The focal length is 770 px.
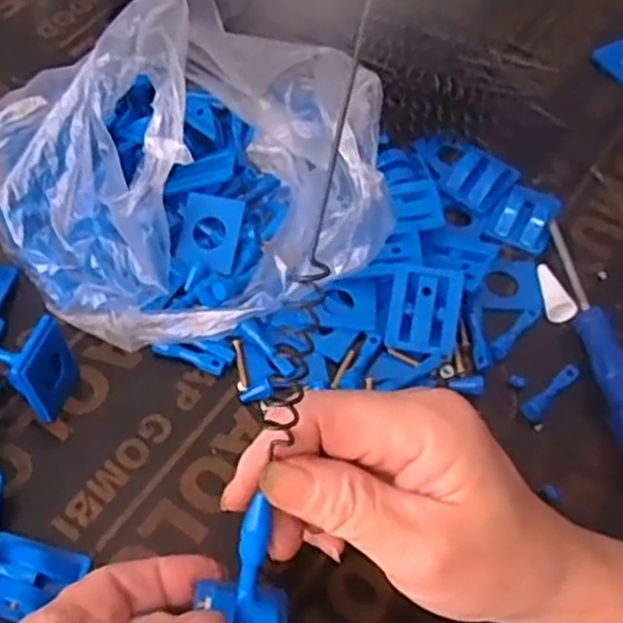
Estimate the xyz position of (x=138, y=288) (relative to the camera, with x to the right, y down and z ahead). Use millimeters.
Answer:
(-90, -11, 392)

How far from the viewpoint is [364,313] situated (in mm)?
413

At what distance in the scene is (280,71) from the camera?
43.4 centimetres

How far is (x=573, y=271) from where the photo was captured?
0.435m

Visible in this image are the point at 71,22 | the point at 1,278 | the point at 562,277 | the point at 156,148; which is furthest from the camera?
the point at 71,22

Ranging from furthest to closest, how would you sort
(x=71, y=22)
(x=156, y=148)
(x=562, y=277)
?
1. (x=71, y=22)
2. (x=562, y=277)
3. (x=156, y=148)

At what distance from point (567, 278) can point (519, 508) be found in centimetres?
20.9

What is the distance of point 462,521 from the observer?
0.243m

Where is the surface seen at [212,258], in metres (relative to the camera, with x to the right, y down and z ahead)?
(-0.054, -0.027, 0.410)

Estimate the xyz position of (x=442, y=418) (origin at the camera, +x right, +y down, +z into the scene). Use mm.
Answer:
(40, 35, 249)

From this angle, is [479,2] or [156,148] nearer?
[156,148]

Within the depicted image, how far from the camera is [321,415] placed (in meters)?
0.249

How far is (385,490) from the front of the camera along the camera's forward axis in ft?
0.821

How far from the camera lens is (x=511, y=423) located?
39.3 cm

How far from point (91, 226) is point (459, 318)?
0.643 ft

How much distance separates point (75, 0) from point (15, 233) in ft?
0.775

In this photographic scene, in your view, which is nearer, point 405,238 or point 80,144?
point 80,144

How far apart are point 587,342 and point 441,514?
0.651 feet

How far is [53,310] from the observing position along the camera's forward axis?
0.395 m

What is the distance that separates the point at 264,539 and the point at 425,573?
0.172 ft

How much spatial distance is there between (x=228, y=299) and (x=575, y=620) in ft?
0.714

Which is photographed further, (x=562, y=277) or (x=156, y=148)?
(x=562, y=277)

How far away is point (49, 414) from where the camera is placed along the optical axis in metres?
0.353
